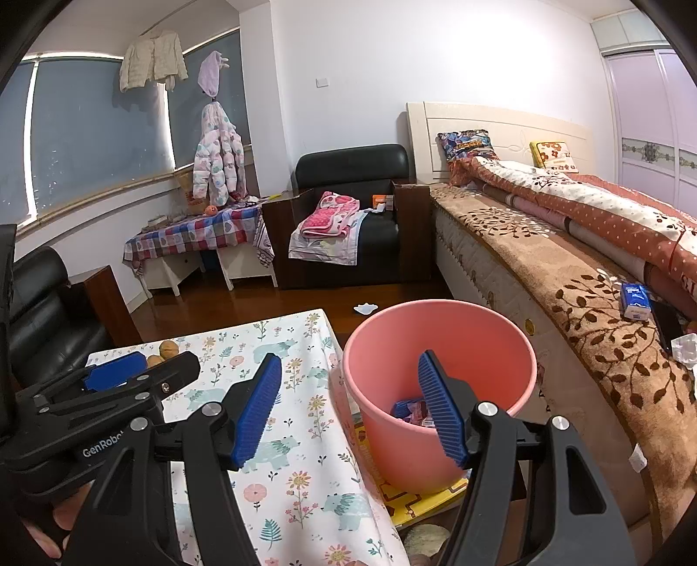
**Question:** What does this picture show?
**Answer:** It shows a gripper's view of a lived-in bedroom with a bed, armchairs, a cloth-covered table and a pink bin.

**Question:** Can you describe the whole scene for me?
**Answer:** A black gripper with ridged blue pads reaches into a room with a bed on the right, a black armchair against the back wall and windows with blinds on the left. In front are a table covered with a patterned white cloth and a pink bin. Clothes hang near the windows, and bedding is spread across the bed.

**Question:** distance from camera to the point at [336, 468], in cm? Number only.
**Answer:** 19.9

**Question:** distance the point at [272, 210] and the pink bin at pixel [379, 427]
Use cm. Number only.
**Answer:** 136.7

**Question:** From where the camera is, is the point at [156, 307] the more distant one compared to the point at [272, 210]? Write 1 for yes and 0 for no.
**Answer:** 1

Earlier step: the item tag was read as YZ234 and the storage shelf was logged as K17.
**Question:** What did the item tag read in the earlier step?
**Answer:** It read YZ234.

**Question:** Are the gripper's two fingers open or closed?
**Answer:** The gripper's fingers are open.

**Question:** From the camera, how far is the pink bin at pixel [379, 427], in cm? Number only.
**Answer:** 22.7

